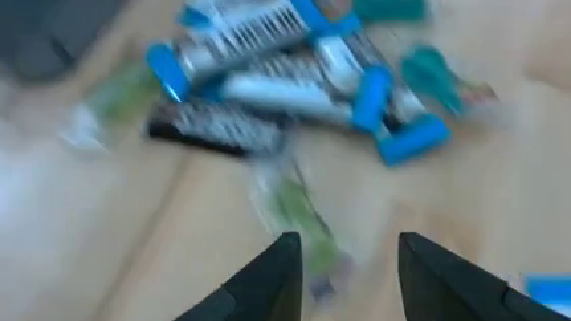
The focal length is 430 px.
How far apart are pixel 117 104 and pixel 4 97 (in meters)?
0.070

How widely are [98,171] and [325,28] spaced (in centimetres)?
13.8

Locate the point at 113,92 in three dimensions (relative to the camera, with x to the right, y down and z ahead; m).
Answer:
(-0.090, -0.036, 0.232)

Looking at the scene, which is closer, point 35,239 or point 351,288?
point 351,288

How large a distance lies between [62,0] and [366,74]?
0.160 m

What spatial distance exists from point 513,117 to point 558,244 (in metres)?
0.067

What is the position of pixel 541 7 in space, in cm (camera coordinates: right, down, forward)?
(15.1, -9.0, 24.5)

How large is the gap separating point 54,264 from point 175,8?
0.162 m

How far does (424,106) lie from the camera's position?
8.09 inches

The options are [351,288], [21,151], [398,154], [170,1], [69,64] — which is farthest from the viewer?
[170,1]

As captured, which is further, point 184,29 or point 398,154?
point 184,29

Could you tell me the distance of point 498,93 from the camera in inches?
8.60

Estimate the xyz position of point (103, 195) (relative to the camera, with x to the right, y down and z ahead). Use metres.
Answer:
(-0.086, 0.017, 0.210)

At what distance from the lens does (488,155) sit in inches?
7.91

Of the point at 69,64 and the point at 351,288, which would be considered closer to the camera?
the point at 351,288

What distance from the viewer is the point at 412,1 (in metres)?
0.247

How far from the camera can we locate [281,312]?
0.073 meters

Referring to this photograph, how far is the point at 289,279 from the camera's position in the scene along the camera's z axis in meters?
0.080

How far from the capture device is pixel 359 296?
17.5 centimetres

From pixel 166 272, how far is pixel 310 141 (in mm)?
90

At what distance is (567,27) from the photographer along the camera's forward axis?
0.236m

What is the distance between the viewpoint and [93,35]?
258 millimetres

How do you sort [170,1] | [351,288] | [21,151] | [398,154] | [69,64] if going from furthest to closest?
[170,1], [69,64], [21,151], [398,154], [351,288]
